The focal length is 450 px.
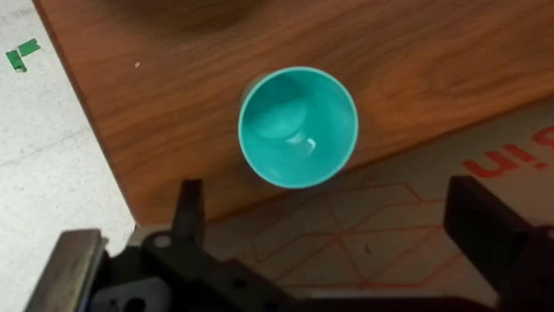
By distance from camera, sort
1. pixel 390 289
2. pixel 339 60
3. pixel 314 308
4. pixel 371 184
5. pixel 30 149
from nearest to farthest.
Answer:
1. pixel 314 308
2. pixel 390 289
3. pixel 339 60
4. pixel 371 184
5. pixel 30 149

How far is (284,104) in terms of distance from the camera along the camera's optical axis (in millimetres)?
242

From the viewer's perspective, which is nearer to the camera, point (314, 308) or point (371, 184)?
point (314, 308)

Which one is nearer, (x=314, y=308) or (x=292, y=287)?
(x=314, y=308)

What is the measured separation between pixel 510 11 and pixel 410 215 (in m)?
0.122

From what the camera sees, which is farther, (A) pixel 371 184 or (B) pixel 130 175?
(A) pixel 371 184

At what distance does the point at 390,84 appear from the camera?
9.83 inches

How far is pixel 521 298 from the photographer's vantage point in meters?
0.091

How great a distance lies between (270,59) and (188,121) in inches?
2.18

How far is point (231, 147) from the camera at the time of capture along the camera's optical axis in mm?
247

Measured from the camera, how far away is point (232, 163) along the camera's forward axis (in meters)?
0.249

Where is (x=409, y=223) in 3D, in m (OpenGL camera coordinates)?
(0.072, -0.037, -0.250)

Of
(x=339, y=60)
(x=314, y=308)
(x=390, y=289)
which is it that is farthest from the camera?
(x=339, y=60)

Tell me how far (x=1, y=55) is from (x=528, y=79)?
94.3 centimetres

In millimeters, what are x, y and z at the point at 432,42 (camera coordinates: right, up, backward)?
(83, 61, -247)

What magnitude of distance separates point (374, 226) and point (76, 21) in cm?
19.2

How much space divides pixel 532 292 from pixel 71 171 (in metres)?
0.987

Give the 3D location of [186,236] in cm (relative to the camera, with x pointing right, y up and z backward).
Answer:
(-2.5, -2.2, -12.0)

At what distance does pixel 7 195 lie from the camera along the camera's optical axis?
93.8 centimetres

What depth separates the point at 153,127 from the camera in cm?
23.8

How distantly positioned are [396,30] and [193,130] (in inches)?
4.78

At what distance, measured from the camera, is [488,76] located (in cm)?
25.6

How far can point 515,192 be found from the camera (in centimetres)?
24.3
